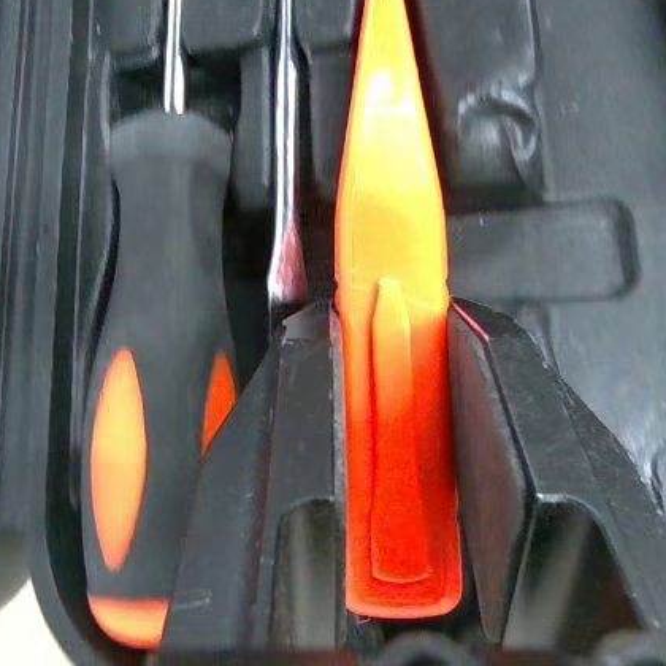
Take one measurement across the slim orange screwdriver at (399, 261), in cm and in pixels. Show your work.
True size ≈ 1.6 cm
Edges: (337, 263), (446, 260)
Size in the image = √((446 - 337)² + (263 - 260)²) = 109 px
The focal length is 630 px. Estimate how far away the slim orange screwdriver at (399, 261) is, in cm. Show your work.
Depth = focal length · true size / size in the image = 630 · 1.6 / 109 = 9.2 cm
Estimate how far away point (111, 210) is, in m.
0.110
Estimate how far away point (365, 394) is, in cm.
8.7
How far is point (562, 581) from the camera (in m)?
0.062
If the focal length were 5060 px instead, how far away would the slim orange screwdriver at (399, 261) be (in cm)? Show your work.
Depth = focal length · true size / size in the image = 5060 · 1.6 / 109 = 74.3 cm
